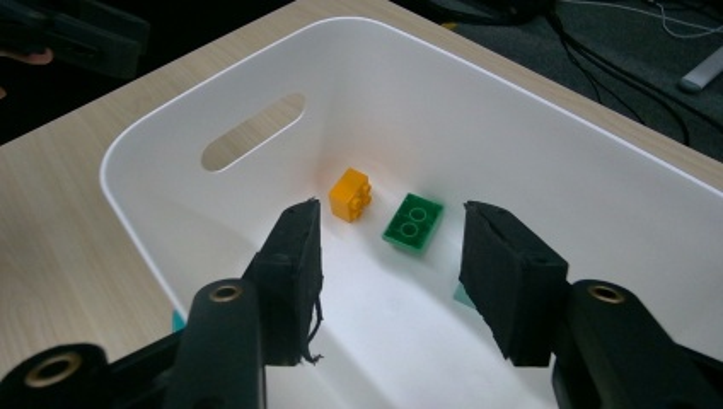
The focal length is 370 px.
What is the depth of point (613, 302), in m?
0.064
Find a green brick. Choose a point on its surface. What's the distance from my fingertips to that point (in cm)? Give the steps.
Where the fingertips would meet: at (390, 225), depth: about 11.2 cm
Green brick: at (413, 222), depth: about 28.6 cm
Ahead = object depth - fingertip depth = 28.6 - 11.2 = 17.4 cm
Right of the fingertips: about 3.2 cm
Down from the fingertips: about 0.8 cm
Total distance = sqrt(ahead^2 + right^2 + down^2) = sqrt(17.4^2 + 3.2^2 + 0.8^2) = 17.7 cm
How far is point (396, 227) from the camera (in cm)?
28.6
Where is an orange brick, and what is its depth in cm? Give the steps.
Position in the image: (353, 195)
Edges: (336, 217), (364, 174)
Size in the image = sqrt((364 - 336)^2 + (217 - 174)^2) = 51 px
Actual size: about 4.3 cm
Depth = focal length * actual size / size in the image = 370 * 4.3 / 51 = 31.2 cm
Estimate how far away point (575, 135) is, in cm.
18.1
